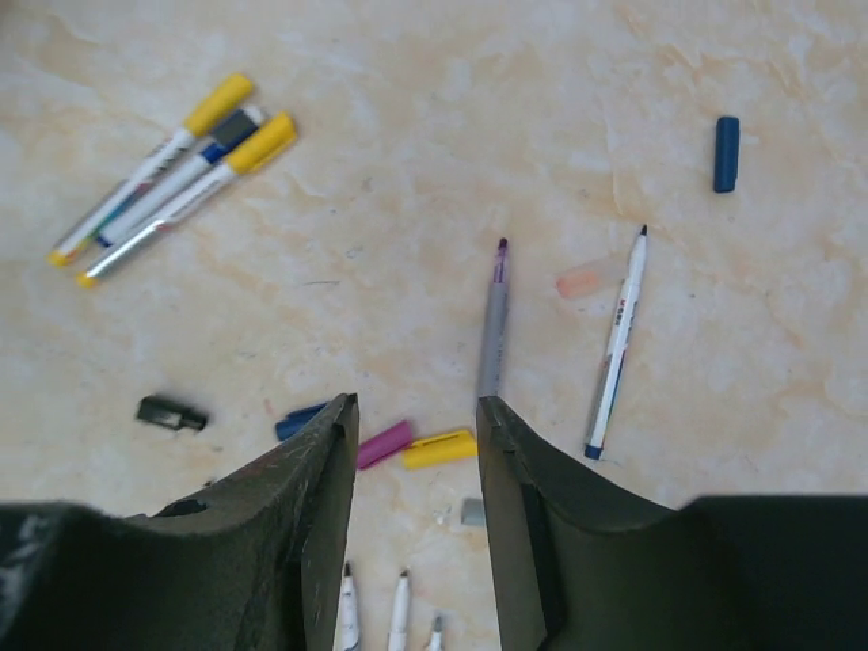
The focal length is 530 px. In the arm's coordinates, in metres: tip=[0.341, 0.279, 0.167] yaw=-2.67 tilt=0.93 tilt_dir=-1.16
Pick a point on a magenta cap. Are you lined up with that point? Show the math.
Magenta cap: at (389, 441)
Going straight down, the gripper lands at: (401, 379)
Gap right in the picture ≈ -0.007 m
Gap up in the picture ≈ -0.033 m
Picture right, in the arm's axes = (cos(yaw), sin(yaw)) = (cos(-2.67), sin(-2.67)) = (-0.891, -0.454)
Picture up, in the arm's axes = (-sin(yaw), cos(yaw)) = (0.454, -0.891)
Move = gap right * picture right + gap up * picture up = -0.007 * (-0.891, -0.454) + (-0.033) * (0.454, -0.891) = (-0.009, 0.033) m
New position = tip + move = (0.341, 0.279) + (-0.009, 0.033) = (0.332, 0.312) m
Distance to move = sqrt((-0.009)^2 + 0.033^2) = 0.034 m
Lined up (within 0.02 m)? 0.034 >= 0.02, so no
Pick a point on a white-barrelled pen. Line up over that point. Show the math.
White-barrelled pen: at (354, 631)
Going straight down, the gripper lands at: (401, 379)
Gap right in the picture ≈ -0.024 m
Gap up in the picture ≈ -0.136 m
Picture right, in the arm's axes = (cos(yaw), sin(yaw)) = (cos(-2.67), sin(-2.67)) = (-0.891, -0.454)
Picture up, in the arm's axes = (-sin(yaw), cos(yaw)) = (0.454, -0.891)
Move = gap right * picture right + gap up * picture up = -0.024 * (-0.891, -0.454) + (-0.136) * (0.454, -0.891) = (-0.040, 0.132) m
New position = tip + move = (0.341, 0.279) + (-0.040, 0.132) = (0.301, 0.411) m
Distance to move = sqrt((-0.040)^2 + 0.132^2) = 0.138 m
Already lined up (within 0.02 m)? 0.138 >= 0.02, so no
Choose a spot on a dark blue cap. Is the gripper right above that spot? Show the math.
Dark blue cap: at (727, 125)
Going straight down, the gripper lands at: (401, 379)
Gap right in the picture ≈ 0.183 m
Gap up in the picture ≈ 0.146 m
Picture right, in the arm's axes = (cos(yaw), sin(yaw)) = (cos(-2.67), sin(-2.67)) = (-0.891, -0.454)
Picture up, in the arm's axes = (-sin(yaw), cos(yaw)) = (0.454, -0.891)
Move = gap right * picture right + gap up * picture up = 0.183 * (-0.891, -0.454) + 0.146 * (0.454, -0.891) = (-0.097, -0.213) m
New position = tip + move = (0.341, 0.279) + (-0.097, -0.213) = (0.244, 0.066) m
Distance to move = sqrt((-0.097)^2 + (-0.213)^2) = 0.234 m
Lined up (within 0.02 m)? 0.234 >= 0.02, so no
